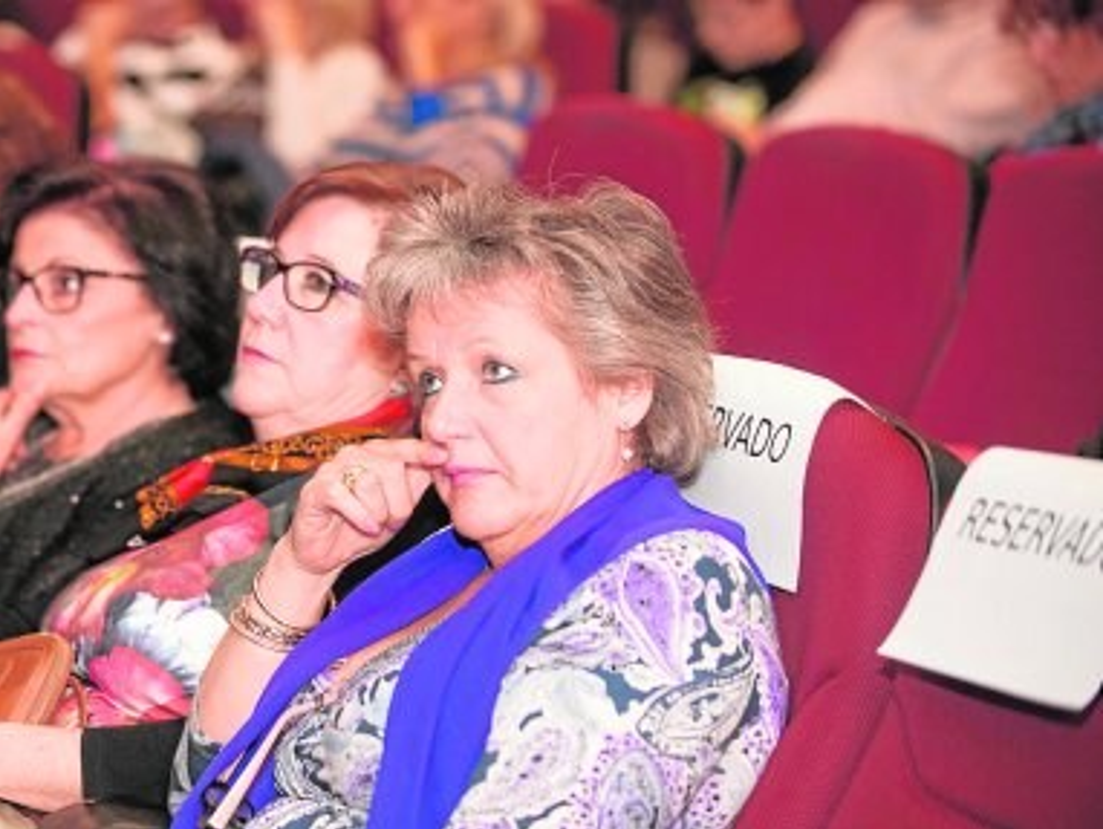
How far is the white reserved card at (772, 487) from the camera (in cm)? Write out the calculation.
Edge pixels: (839, 384), (768, 584)
True size ≈ 19.7 cm
Apparent size = √((839 − 768)² + (584 − 384)²) = 212 px
Focal length ≈ 3870 px
Distance = focal length × true size ÷ apparent size = 3870 × 19.7 ÷ 212 = 359.6 cm
